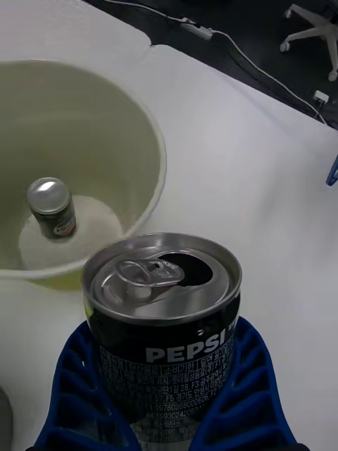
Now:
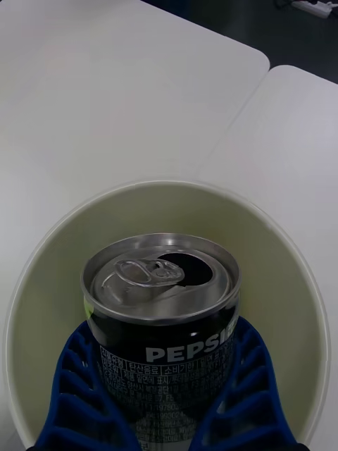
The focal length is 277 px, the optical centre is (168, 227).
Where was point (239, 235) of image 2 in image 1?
[109, 115]
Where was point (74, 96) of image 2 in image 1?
out of view
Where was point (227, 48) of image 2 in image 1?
[114, 26]
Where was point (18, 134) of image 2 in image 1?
out of view
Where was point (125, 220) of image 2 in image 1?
[11, 103]
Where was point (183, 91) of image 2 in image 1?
[75, 55]
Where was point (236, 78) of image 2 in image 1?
[123, 49]
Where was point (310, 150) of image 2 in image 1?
[184, 107]
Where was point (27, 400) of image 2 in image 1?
out of view
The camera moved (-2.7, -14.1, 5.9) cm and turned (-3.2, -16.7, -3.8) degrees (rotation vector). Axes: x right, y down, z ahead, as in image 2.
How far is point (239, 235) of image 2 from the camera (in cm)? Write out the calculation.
In image 1: (109, 115)
Lens distortion: small
With the camera's turn undone = (109, 115) rotated by (3.2, 16.7, 3.8) degrees = (198, 97)
Disparity in y = 97 - 235 = -138 px
Pixels from centre = 97 - 227 = -130 px
Depth = (focal length × move down - pixels from centre × move ahead) / disparity = (277 × (-14.1) - (-130) × 5.9) / (-138) = (-3905.7 - (-767)) / (-138) = -3138.7 / (-138) = 22.7 cm
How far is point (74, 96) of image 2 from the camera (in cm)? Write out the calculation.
In image 1: out of view, so can't triangulate
Depth by eye ≈ 52.4 cm
